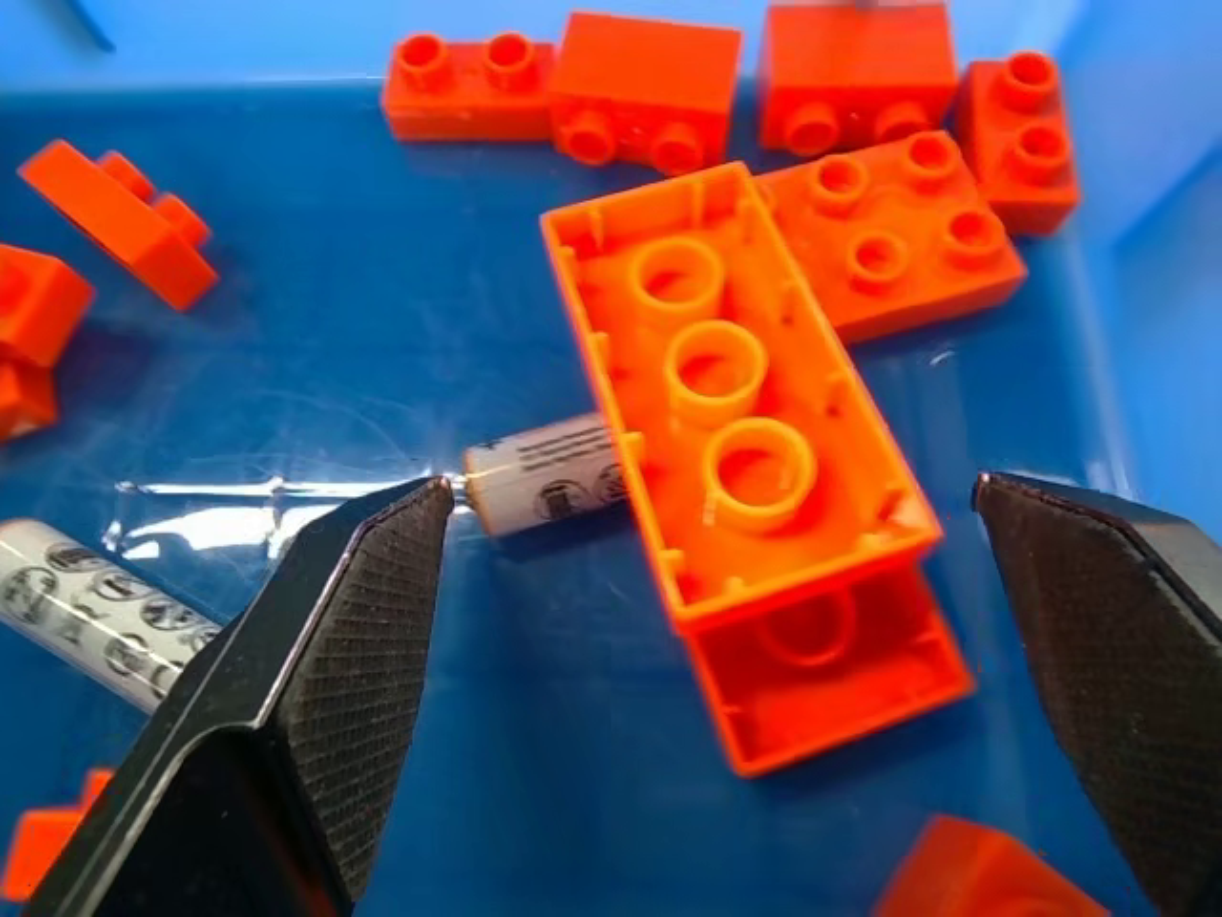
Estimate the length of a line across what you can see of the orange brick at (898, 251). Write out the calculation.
Physical span ≈ 3.0 cm
Edges: (870, 150), (919, 323)
Apparent span = sqrt((919 - 870)^2 + (323 - 150)^2) = 180 px
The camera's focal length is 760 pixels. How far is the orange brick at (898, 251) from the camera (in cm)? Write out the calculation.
Depth = focal length * physical span / apparent span = 760 * 3.0 / 180 = 12.7 cm
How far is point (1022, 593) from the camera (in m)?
0.09
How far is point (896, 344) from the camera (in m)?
0.12
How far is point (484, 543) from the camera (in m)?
0.11
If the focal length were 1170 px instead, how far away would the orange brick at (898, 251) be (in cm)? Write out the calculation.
Depth = focal length * physical span / apparent span = 1170 * 3.0 / 180 = 19.5 cm
